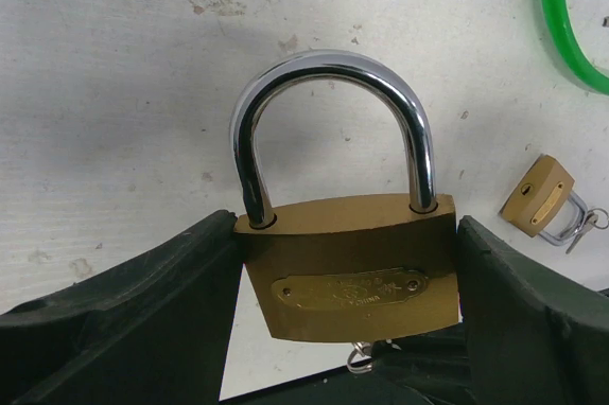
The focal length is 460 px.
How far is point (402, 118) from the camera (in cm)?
12.2
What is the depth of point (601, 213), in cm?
44.0
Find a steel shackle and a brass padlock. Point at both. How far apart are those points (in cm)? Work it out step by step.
Steel shackle: pixel (344, 66), depth ≈ 11.7 cm
Brass padlock: pixel (350, 270), depth ≈ 13.7 cm
Offset across the image ≈ 5.6 cm
Depth offset = 13.7 - 11.7 = 2.0 cm
Total distance = √(offset across the image² + depth offset²) = √(5.6² + 2.0²) = 5.9 cm
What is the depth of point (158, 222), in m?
0.20
